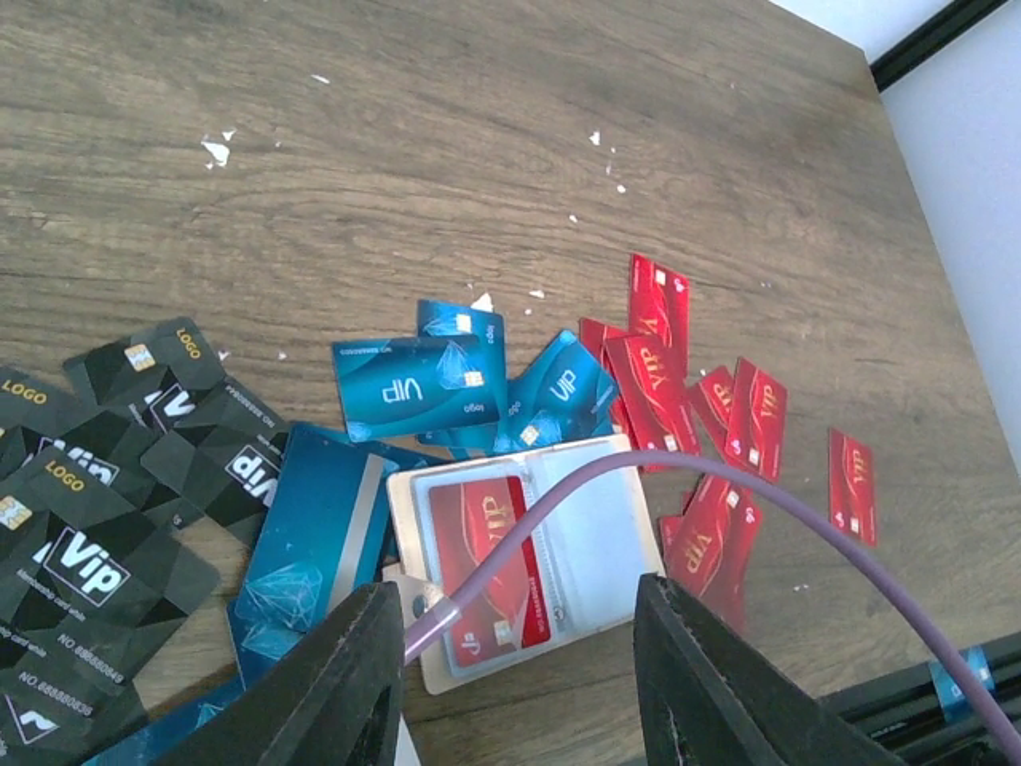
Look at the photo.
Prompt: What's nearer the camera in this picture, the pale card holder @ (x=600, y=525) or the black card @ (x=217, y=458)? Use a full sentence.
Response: In the depth comparison of the pale card holder @ (x=600, y=525) and the black card @ (x=217, y=458), the closer one is the black card.

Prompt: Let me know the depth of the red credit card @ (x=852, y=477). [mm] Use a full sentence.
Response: The z-distance from the camera to the red credit card @ (x=852, y=477) is 500 millimetres.

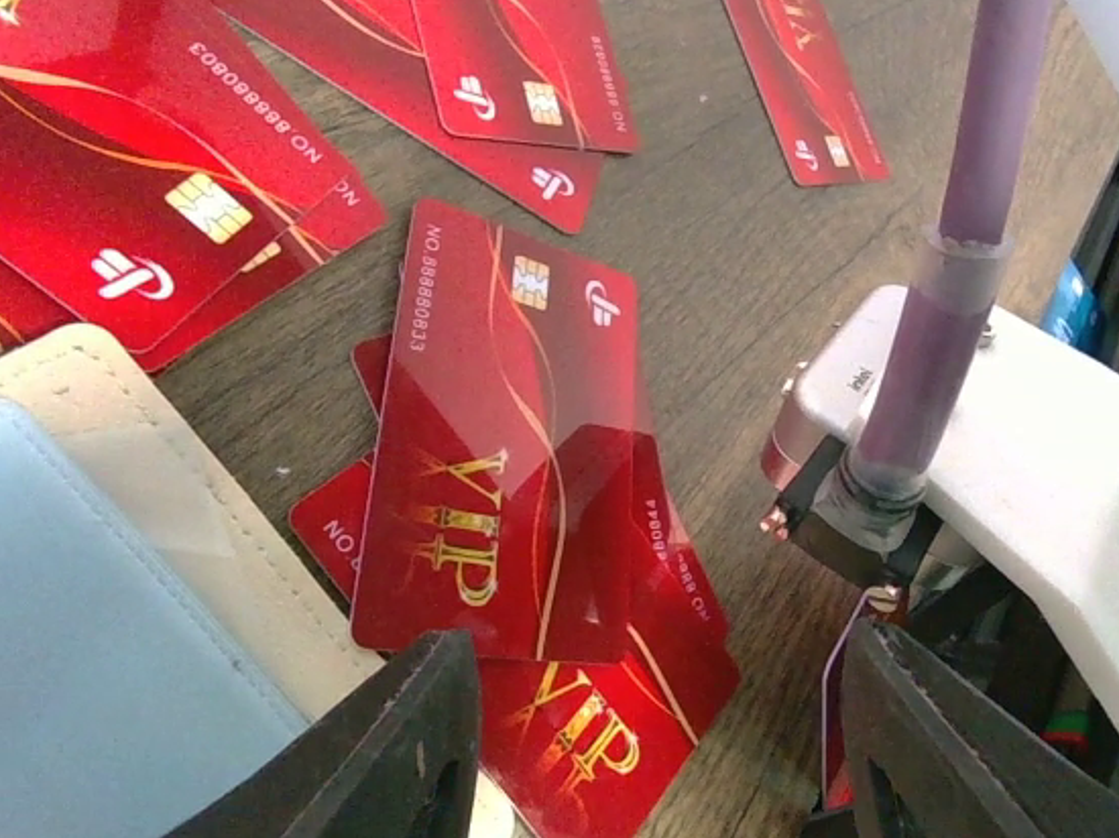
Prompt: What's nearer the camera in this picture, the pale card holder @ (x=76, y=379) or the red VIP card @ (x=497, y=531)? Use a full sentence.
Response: In the depth comparison of the pale card holder @ (x=76, y=379) and the red VIP card @ (x=497, y=531), the closer one is the pale card holder.

